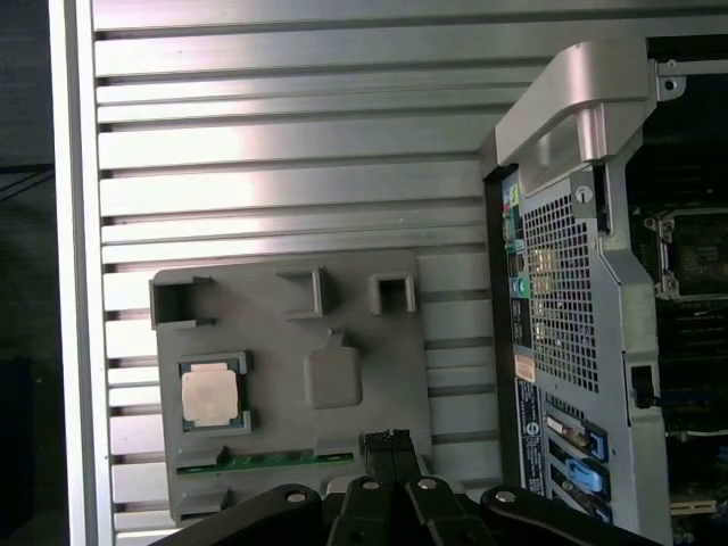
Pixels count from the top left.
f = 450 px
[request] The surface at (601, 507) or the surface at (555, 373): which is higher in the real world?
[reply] The surface at (601, 507)
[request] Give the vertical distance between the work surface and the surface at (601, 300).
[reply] Approx. 15.2cm
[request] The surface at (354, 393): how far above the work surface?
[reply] Approx. 14.5cm
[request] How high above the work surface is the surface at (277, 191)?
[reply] Approx. 0.0cm
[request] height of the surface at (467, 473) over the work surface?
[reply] Approx. 0.0cm
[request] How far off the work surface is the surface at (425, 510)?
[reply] Approx. 27.9cm
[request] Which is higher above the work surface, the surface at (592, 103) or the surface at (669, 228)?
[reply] The surface at (592, 103)
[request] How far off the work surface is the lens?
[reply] Approx. 37.9cm
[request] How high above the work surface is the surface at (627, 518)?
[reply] Approx. 15.9cm
